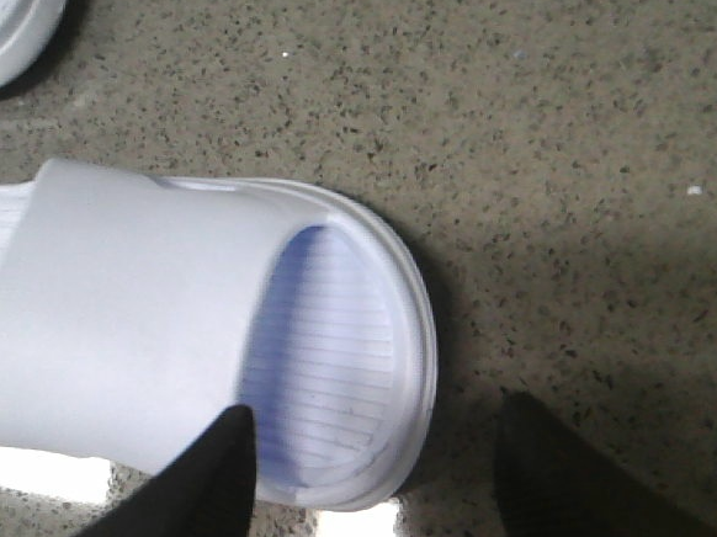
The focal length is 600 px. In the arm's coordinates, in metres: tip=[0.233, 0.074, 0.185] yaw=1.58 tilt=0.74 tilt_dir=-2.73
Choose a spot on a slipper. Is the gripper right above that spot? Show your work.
Slipper: pixel (149, 303)
Going straight down, the gripper lands at: (459, 451)
Gap right in the image ≈ -0.071 m
Gap up in the image ≈ 0.041 m
Image right, in the arm's axes = (cos(yaw), sin(yaw)) = (cos(1.58), sin(1.58)) = (-0.009, 1.000)
Image up, in the arm's axes = (-sin(yaw), cos(yaw)) = (-1.000, -0.009)
Move = gap right × image right + gap up × image up = -0.071 × (-0.009, 1.000) + 0.041 × (-1.000, -0.009) = (-0.040, -0.071) m
New position = tip + move = (0.233, 0.074) + (-0.040, -0.071) = (0.193, 0.003) m
Length of the move = √((-0.040)² + (-0.071)²) = 0.081 m
Lined up (within 0.02 m)? 0.081 ≥ 0.02, so no
